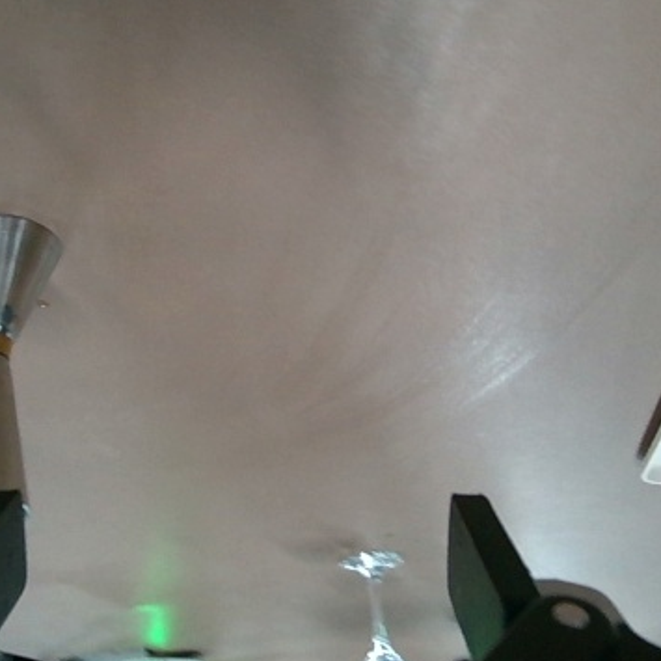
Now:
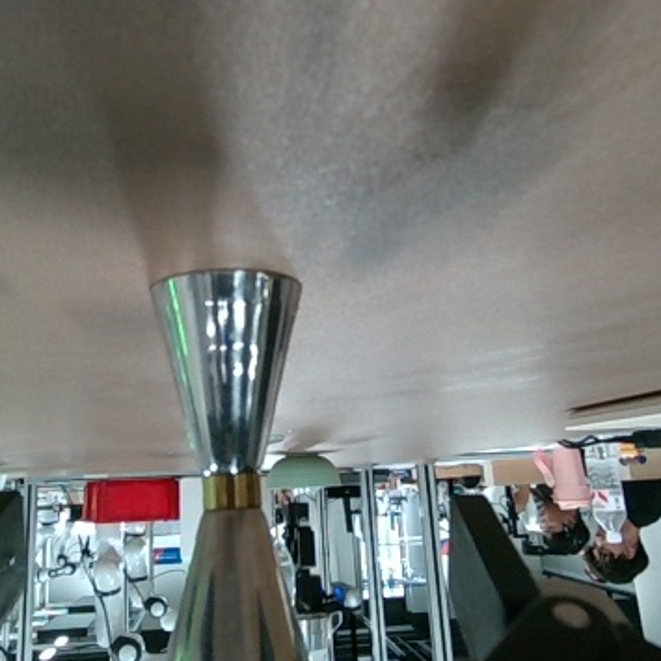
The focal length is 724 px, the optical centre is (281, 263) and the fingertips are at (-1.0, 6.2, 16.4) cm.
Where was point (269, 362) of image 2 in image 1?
[26, 270]
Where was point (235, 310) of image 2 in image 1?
out of view
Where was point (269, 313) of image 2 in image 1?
[28, 242]
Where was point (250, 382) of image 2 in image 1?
[3, 274]
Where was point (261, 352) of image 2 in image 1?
[17, 261]
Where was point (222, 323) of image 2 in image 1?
out of view
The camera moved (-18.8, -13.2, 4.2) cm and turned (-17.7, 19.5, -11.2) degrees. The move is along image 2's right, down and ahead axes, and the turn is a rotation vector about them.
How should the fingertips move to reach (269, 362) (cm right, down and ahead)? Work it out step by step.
In image 1: (26, 270)
Lens distortion: small
Corrected for the turn = (26, 270) rotated by (17.7, -19.5, 11.2) degrees = (-304, -81)
Disparity in x = -304 - 269 = -573 px
Pixels from centre = -304 - 281 = -585 px
Depth = (focal length · move right - pixels from centre · move ahead) / disparity = (724 · (-18.8) - (-585) · 4.2) / (-573) = (-13611.2 - (-2457)) / (-573) = -11154.2 / (-573) = 19.5 cm
Right of the camera = (x - centre x) · depth / focal length = (269 - 281) · 19.5 / 724 = -0.3 cm
Down from the camera = (y - centre y) · depth / focal length = (362 - 263) · 19.5 / 724 = 2.7 cm
Offset = (right, down, depth) - fingertips = (-0.3, 2.7, 19.5) - (-1.0, 6.2, 16.4) = (0.7, -3.5, 3.1) cm
Is that point where the fingertips would close? no
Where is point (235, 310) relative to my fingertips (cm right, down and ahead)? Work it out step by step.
In image 1: out of view, so can't triangulate
Estimated depth ≈ 17.8 cm
Right of the camera = (x - centre x) · depth / focal length = (235 - 281) · 17.8 / 724 = -1.1 cm
Down from the camera = (y - centre y) · depth / focal length = (310 - 263) · 17.8 / 724 = 1.2 cm
Offset = (right, down, depth) - fingertips = (-1.1, 1.2, 17.8) - (-1.0, 6.2, 16.4) = (-0.1, -5.0, 1.4) cm
Is that point where the fingertips would close? no
